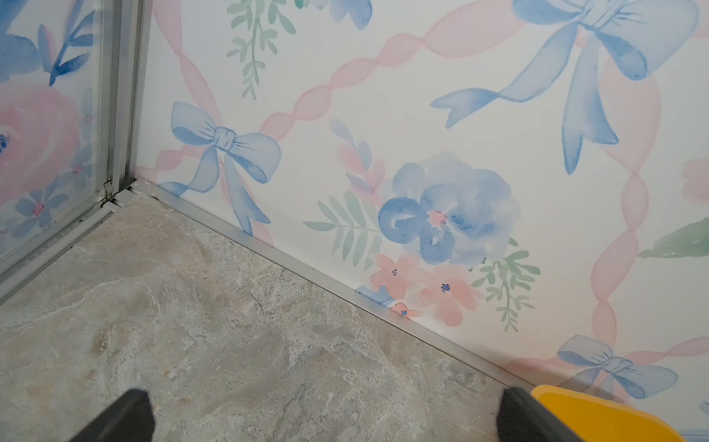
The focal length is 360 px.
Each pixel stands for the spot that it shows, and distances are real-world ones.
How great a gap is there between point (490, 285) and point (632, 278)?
14.8 cm

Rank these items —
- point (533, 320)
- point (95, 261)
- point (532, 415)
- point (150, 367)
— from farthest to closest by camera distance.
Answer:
point (533, 320)
point (95, 261)
point (150, 367)
point (532, 415)

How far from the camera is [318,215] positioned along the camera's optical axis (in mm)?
451

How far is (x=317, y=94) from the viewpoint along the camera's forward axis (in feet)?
1.23

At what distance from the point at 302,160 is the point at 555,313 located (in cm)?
35.9

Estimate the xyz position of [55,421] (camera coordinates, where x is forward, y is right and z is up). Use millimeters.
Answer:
(258, -221, -138)

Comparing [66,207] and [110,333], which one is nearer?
[110,333]

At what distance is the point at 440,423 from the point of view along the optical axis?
412 mm

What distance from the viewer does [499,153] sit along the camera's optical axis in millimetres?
381

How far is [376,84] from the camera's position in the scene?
361mm

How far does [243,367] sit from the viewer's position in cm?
35.0

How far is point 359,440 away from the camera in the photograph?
1.174ft

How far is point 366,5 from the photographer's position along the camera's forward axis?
0.33 meters

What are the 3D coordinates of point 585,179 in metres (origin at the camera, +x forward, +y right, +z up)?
(0.383, 0.231, 0.041)

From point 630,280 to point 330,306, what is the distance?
34.2 centimetres

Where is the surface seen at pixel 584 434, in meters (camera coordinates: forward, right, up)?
(0.452, 0.261, -0.228)

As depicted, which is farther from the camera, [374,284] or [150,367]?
[374,284]

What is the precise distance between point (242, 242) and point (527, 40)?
1.229 feet

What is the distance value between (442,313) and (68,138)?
492 millimetres

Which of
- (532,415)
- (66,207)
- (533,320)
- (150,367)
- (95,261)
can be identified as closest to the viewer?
(532,415)

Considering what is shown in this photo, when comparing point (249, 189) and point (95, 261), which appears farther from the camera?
point (249, 189)

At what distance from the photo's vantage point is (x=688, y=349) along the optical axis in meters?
0.47

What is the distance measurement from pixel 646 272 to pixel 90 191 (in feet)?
2.17
